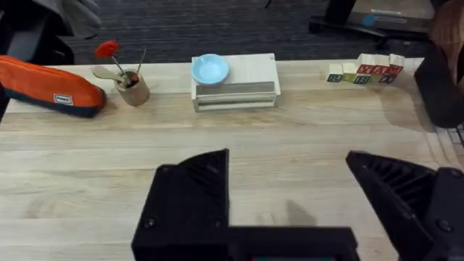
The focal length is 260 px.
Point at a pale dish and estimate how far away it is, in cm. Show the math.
Pixel: (210, 70)
Edge pixels: (191, 69), (229, 69)
Apparent size = 229 - 191 = 38 px
Physical size ≈ 8.0 cm
Depth = focal length × physical size / apparent size = 260 × 8.0 / 38 = 54.7 cm
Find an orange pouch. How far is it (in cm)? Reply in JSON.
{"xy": [50, 85], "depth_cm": 53.9}
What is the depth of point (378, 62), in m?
0.57
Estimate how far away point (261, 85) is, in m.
0.56
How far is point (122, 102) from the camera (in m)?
0.61
